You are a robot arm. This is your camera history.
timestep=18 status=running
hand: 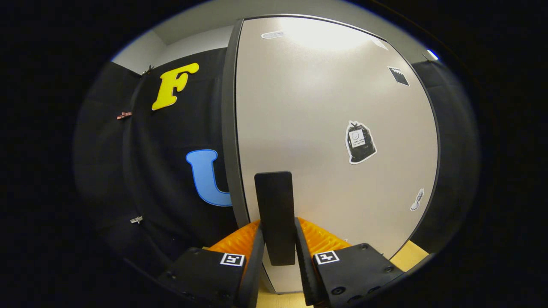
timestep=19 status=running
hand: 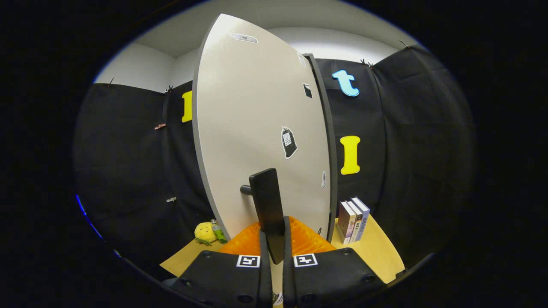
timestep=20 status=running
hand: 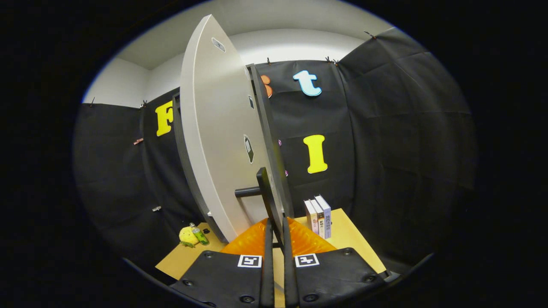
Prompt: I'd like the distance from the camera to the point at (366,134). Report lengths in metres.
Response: 0.792 metres

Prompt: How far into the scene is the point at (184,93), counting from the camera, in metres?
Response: 0.083 metres

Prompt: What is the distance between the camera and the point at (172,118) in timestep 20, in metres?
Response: 0.782 metres

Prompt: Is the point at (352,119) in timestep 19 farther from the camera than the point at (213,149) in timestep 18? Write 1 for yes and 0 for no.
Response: 1

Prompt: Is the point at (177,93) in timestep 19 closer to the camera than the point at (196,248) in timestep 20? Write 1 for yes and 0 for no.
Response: 0

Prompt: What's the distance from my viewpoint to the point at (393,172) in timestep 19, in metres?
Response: 0.735 metres

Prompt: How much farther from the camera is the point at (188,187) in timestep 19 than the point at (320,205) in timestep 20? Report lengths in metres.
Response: 0.313 metres

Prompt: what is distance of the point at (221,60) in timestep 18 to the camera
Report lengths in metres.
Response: 0.499 metres

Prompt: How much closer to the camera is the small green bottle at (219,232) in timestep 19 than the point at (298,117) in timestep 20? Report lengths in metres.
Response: 0.293 metres

